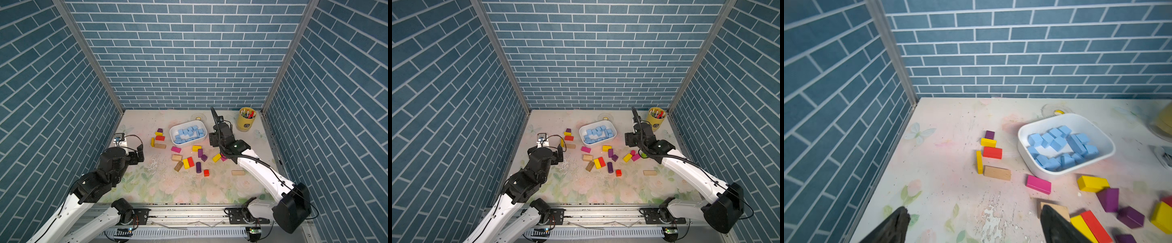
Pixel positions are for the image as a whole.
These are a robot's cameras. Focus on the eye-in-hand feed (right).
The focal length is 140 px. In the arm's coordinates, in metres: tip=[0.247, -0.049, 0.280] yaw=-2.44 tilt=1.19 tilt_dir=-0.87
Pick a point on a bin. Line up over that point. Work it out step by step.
Bin: at (1046, 173)
Spot straight below the gripper: (975, 242)
Offset right in the picture ≈ 0.179 m
Offset up in the picture ≈ 0.121 m
Picture right, in the arm's axes = (cos(yaw), sin(yaw)) = (cos(-2.44), sin(-2.44)) = (-0.764, -0.645)
Picture up, in the arm's axes = (-sin(yaw), cos(yaw)) = (0.645, -0.764)
Move = offset right × picture right + offset up × picture up = 0.179 × (-0.764, -0.645) + 0.121 × (0.645, -0.764) = (-0.059, -0.208) m
Goal = tip + move = (0.247, -0.049) + (-0.059, -0.208) = (0.188, -0.257) m
Length of the move = √((-0.059)² + (-0.208)²) = 0.216 m
Lined up before the move (within 0.02 m)? 0.216 ≥ 0.02, so no
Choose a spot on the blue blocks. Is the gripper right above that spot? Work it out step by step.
Blue blocks: at (1061, 147)
Spot straight below the gripper: (975, 242)
Offset right in the picture ≈ 0.267 m
Offset up in the picture ≈ 0.213 m
Picture right, in the arm's axes = (cos(yaw), sin(yaw)) = (cos(-2.44), sin(-2.44)) = (-0.764, -0.645)
Picture up, in the arm's axes = (-sin(yaw), cos(yaw)) = (0.645, -0.764)
Move = offset right × picture right + offset up × picture up = 0.267 × (-0.764, -0.645) + 0.213 × (0.645, -0.764) = (-0.067, -0.335) m
Goal = tip + move = (0.247, -0.049) + (-0.067, -0.335) = (0.180, -0.384) m
Length of the move = √((-0.067)² + (-0.335)²) = 0.342 m
Lined up (within 0.02 m)? 0.342 ≥ 0.02, so no
